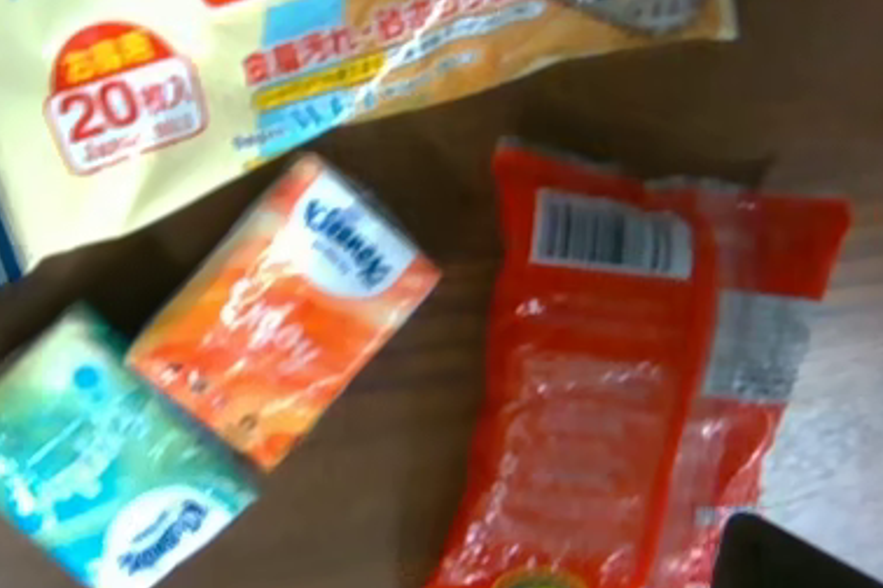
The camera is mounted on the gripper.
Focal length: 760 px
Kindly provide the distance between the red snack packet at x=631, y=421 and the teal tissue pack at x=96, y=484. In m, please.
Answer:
About 0.151 metres.
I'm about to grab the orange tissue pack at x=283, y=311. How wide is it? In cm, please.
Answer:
Something like 5.2 centimetres.
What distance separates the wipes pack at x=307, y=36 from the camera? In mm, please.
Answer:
Roughly 192 millimetres from the viewpoint.
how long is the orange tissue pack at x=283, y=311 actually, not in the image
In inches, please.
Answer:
Probably 3.0 inches.
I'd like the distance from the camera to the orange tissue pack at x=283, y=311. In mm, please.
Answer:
The depth is 205 millimetres.
